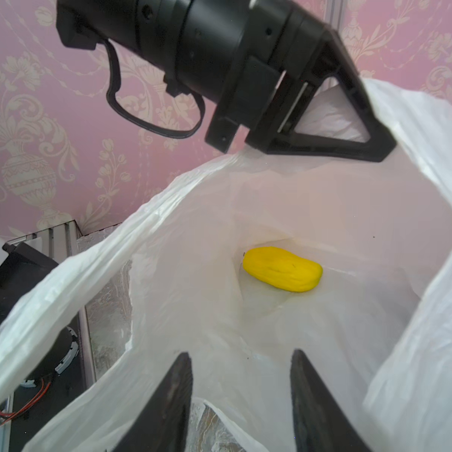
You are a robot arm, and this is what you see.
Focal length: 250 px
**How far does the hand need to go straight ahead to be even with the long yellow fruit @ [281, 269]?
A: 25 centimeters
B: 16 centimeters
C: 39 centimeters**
A

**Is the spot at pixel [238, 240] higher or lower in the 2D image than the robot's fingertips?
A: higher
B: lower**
A

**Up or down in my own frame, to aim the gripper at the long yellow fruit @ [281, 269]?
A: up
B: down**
B

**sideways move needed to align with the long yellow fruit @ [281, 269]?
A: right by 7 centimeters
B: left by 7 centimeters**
A

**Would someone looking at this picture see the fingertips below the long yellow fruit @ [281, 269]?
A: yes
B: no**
A

